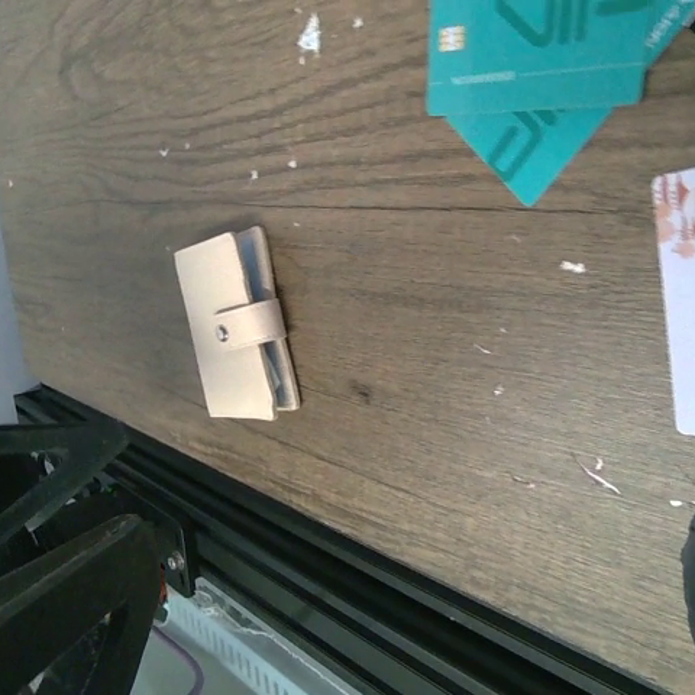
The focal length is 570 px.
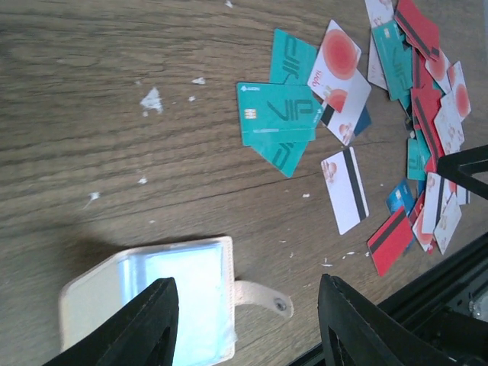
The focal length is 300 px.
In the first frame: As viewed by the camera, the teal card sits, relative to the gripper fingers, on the right.
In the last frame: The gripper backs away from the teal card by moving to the left.
